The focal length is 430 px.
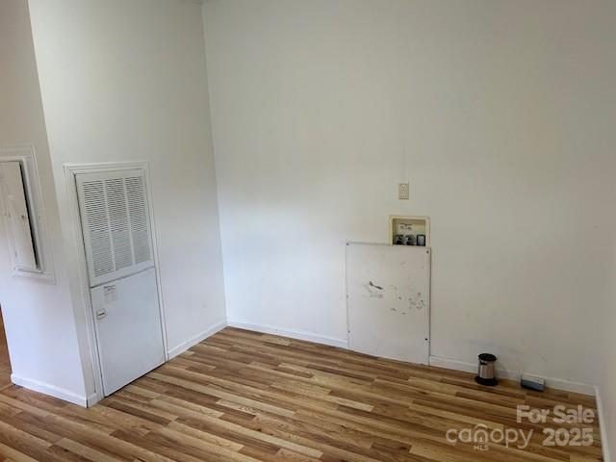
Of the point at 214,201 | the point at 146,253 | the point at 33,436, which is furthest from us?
the point at 214,201

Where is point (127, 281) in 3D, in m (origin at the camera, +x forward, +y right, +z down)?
(3.08, -1.28, 0.36)

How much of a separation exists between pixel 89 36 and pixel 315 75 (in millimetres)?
1538

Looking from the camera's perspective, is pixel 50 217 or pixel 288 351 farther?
pixel 288 351

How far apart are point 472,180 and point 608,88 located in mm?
874

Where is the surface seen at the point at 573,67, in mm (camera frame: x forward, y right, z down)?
(2482, 1520, -935)

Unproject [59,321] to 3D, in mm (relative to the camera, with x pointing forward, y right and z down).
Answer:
(2848, -1636, 598)

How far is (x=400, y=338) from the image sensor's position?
3.27m

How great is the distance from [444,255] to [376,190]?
670 mm

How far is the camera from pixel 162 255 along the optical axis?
3.37m

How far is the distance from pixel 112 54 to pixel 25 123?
73 centimetres

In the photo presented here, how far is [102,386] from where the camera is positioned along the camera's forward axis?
2951 millimetres

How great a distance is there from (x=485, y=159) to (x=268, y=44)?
187 centimetres

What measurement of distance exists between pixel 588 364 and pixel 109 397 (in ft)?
10.3

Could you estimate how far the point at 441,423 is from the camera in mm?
2535

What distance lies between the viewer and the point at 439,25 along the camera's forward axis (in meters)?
2.79

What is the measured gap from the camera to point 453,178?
2914 millimetres

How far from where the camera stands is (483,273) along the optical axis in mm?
2930

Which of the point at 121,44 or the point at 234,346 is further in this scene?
the point at 234,346

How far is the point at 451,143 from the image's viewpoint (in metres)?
2.88

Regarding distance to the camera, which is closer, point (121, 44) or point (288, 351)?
point (121, 44)

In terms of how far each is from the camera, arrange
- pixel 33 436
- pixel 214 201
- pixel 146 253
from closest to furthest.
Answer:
pixel 33 436 → pixel 146 253 → pixel 214 201

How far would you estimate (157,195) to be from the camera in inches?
130
